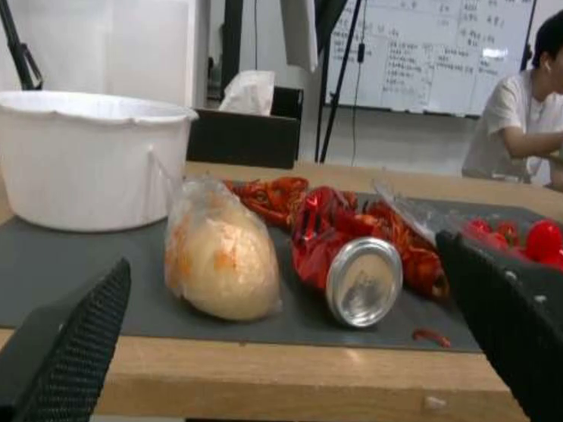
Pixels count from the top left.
Tell me the distance from the viewpoint to the point at (470, 127). In mm, please. Reply in plain English.

Approximately 2955 mm.

Tell me the distance from the viewpoint to the point at (77, 400). In mm, please. Reply in plain English.

Approximately 79 mm.

Tell me the distance from the viewpoint to the point at (162, 263). In mm, please. Reply in plain English.

Approximately 311 mm.

